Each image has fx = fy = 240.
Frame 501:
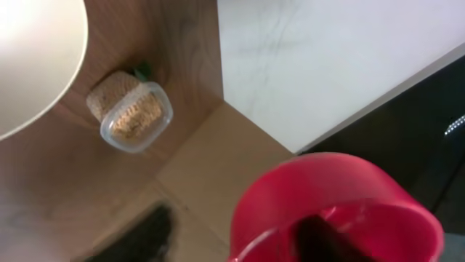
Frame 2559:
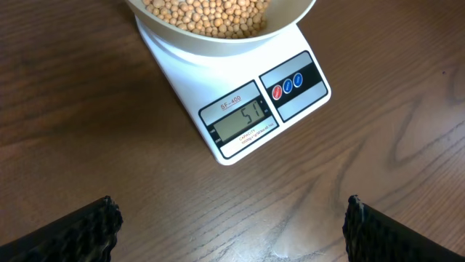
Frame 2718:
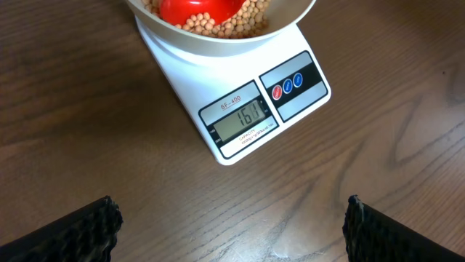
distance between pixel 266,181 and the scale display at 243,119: 69mm.
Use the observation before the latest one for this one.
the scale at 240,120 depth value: 233mm.
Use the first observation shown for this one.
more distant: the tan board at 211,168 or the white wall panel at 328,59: The tan board.
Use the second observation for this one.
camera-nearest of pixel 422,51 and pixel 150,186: Pixel 150,186.
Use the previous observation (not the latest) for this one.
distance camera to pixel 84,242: 76mm.
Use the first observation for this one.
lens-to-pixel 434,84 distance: 341mm.
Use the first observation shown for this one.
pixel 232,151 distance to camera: 904mm.
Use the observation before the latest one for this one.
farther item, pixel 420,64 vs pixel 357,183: Pixel 420,64.
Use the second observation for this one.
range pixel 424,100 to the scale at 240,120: 275mm.
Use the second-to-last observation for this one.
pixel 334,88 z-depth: 287mm.
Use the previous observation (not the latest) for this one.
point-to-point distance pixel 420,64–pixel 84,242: 426mm.
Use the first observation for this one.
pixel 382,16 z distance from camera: 285mm.
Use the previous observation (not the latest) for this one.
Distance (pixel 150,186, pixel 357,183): 230mm.
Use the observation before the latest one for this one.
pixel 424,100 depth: 323mm.
